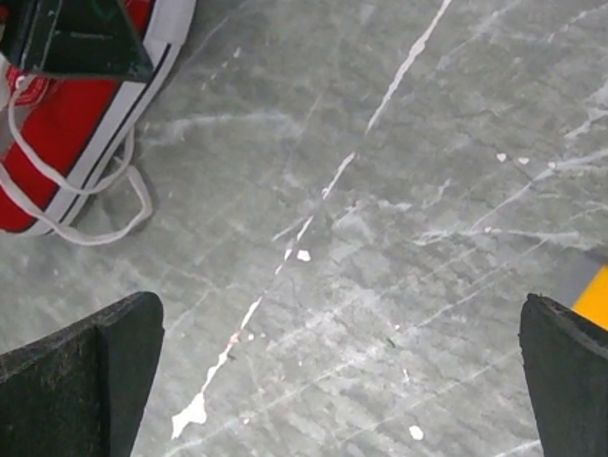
more remote of the spot at pixel <471, 449> and the spot at pixel <219, 102>	the spot at pixel <219, 102>
depth to the spot at pixel <296, 7>	35.4cm
deeper object, the spot at pixel <206, 109> vs the spot at pixel <405, 284>	the spot at pixel <206, 109>
line length the spot at pixel <296, 7> to the spot at pixel <206, 109>	8.3cm
farther of the spot at pixel <60, 3> and the spot at pixel <182, 440>	the spot at pixel <182, 440>
Euclidean distance the spot at pixel <219, 102> to the spot at pixel <405, 284>	16.1cm
